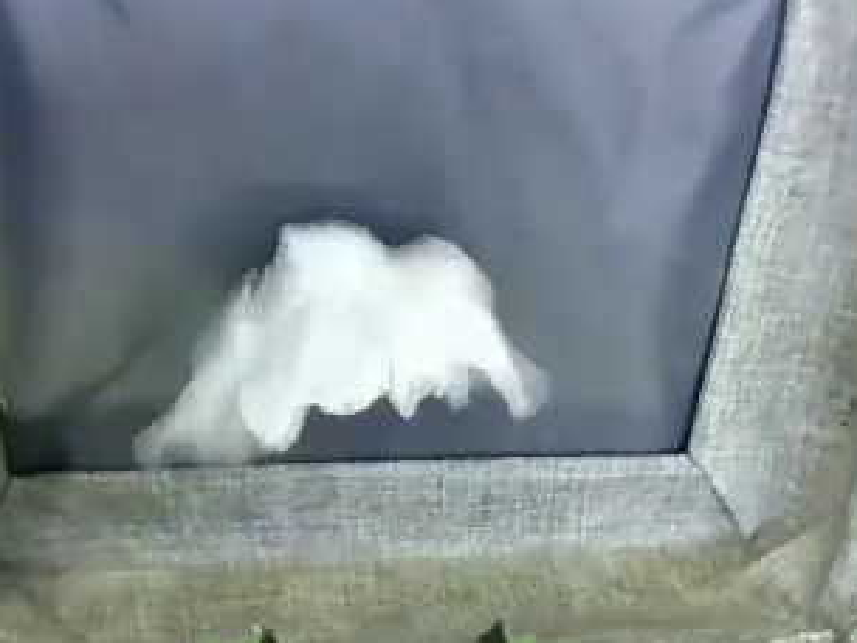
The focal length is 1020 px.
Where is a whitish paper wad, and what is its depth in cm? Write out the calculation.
Location: (350, 342)
Opposite edges: (312, 222), (341, 415)
Size in the image = sqrt((341 - 312)^2 + (415 - 222)^2) = 195 px
True size ≈ 5.4 cm
Depth = focal length * true size / size in the image = 1020 * 5.4 / 195 = 28.2 cm
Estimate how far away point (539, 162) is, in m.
0.252
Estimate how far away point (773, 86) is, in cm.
24.4
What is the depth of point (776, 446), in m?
0.286
